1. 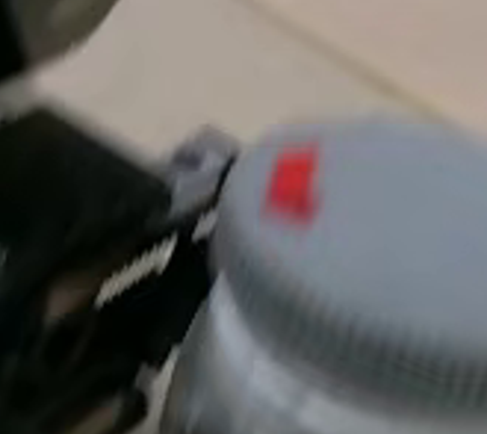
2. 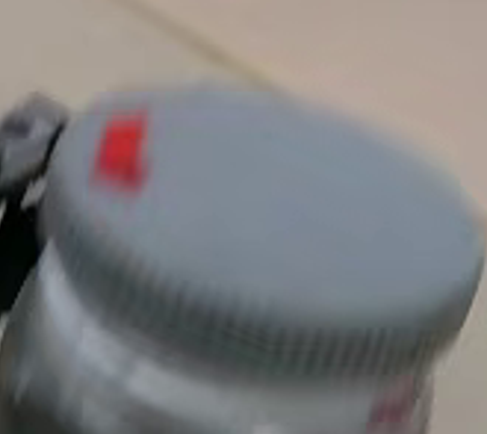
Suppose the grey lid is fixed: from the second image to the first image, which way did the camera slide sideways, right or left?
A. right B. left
B. left
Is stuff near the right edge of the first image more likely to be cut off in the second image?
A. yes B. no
B. no
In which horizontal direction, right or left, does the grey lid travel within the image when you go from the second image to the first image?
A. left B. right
B. right
